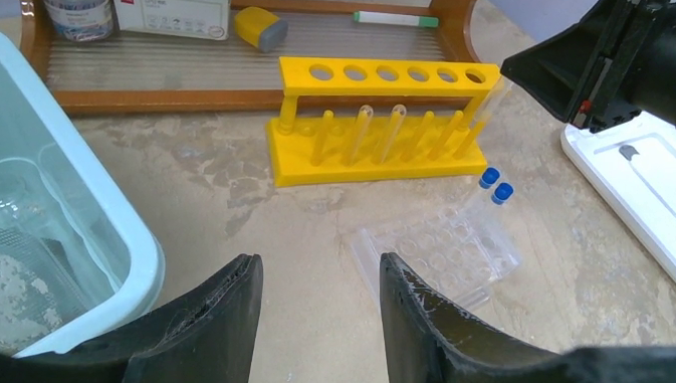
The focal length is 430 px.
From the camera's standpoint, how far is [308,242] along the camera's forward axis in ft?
1.256

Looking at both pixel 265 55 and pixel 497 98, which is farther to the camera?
pixel 265 55

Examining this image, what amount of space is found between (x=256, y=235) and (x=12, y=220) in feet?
0.584

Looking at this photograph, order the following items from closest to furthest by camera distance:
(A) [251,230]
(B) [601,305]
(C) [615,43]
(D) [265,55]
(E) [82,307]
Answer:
(C) [615,43], (E) [82,307], (A) [251,230], (B) [601,305], (D) [265,55]

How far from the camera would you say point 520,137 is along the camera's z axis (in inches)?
21.04

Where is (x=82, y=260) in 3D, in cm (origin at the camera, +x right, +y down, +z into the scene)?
(-18.1, 4.9, 30.6)

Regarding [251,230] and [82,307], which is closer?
[82,307]

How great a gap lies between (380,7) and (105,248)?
0.454 meters

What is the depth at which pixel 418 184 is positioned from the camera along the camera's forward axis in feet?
1.479

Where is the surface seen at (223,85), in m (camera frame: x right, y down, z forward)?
(-0.117, -0.108, 0.444)

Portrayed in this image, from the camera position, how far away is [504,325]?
0.380 m

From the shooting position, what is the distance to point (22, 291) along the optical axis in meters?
0.270

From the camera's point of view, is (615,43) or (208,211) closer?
(615,43)

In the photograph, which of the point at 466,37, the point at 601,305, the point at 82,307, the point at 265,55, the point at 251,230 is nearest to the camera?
the point at 82,307

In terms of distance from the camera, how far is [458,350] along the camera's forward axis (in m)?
0.070

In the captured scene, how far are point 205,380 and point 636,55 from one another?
0.278 metres

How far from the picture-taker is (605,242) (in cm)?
46.5

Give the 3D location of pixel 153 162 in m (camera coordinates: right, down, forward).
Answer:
(-0.168, -0.026, 0.393)

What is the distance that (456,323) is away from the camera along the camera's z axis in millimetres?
86

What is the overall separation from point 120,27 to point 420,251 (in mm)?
382

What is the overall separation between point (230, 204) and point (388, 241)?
0.147m

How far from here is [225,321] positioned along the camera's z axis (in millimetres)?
99

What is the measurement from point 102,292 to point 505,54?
0.600 metres
